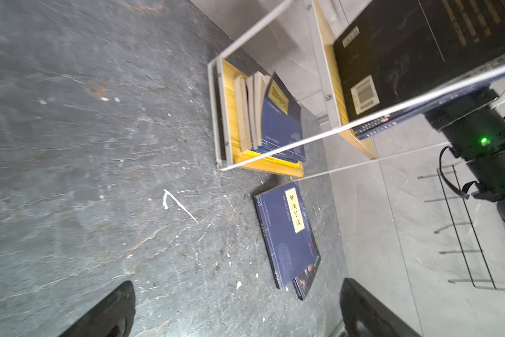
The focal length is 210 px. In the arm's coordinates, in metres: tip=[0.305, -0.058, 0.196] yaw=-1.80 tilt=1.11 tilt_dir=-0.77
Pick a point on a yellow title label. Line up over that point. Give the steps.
Yellow title label: at (291, 193)
Going straight down, the gripper lands at: (104, 284)
Offset right in the picture: about 0.344 m
Offset up in the picture: about 0.167 m
Picture right, in the arm's axes = (cos(yaw), sin(yaw)) = (cos(-1.80), sin(-1.80)) = (-0.227, -0.974)
Picture up, in the arm's axes = (-sin(yaw), cos(yaw)) = (0.974, -0.227)
Move = offset right * picture right + offset up * picture up = 0.344 * (-0.227, -0.974) + 0.167 * (0.974, -0.227) = (0.085, -0.373) m
Target = tip + move = (0.305, -0.058) + (0.085, -0.373) = (0.390, -0.431) m
Distance to move = sqrt(0.085^2 + (-0.373)^2) = 0.383 m
Already lined up (within 0.02 m)? 0.383 >= 0.02, so no
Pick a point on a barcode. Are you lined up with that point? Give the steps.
Barcode: at (365, 99)
Going straight down, the gripper lands at: (104, 284)
Offset right in the picture: about 0.196 m
Offset up in the picture: about 0.204 m
Picture right, in the arm's axes = (cos(yaw), sin(yaw)) = (cos(-1.80), sin(-1.80)) = (-0.227, -0.974)
Picture up, in the arm's axes = (-sin(yaw), cos(yaw)) = (0.974, -0.227)
Move = offset right * picture right + offset up * picture up = 0.196 * (-0.227, -0.974) + 0.204 * (0.974, -0.227) = (0.154, -0.237) m
Target = tip + move = (0.305, -0.058) + (0.154, -0.237) = (0.459, -0.295) m
Distance to move = sqrt(0.154^2 + (-0.237)^2) = 0.283 m
Lined up (within 0.02 m)? 0.283 >= 0.02, so no
